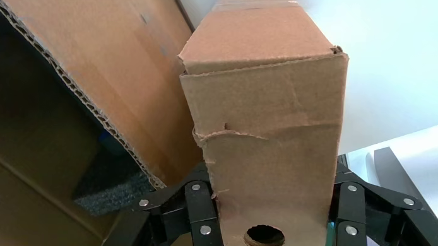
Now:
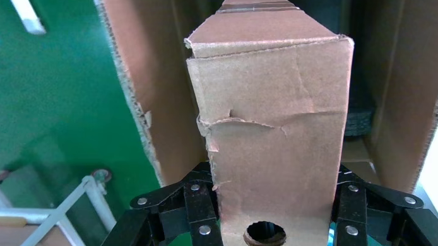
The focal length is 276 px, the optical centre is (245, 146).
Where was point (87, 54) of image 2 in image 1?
hidden
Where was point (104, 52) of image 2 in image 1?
hidden
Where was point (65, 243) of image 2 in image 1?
out of view
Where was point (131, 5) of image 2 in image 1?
out of view
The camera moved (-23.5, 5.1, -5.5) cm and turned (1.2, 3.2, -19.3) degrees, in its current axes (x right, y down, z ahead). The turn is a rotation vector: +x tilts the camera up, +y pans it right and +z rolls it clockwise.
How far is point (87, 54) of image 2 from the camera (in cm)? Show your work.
Match in image 1: hidden, so can't triangulate
Depth by eye ~ 115.2 cm
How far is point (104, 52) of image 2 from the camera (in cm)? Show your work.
Match in image 1: hidden, so can't triangulate
Depth by eye ~ 113.7 cm
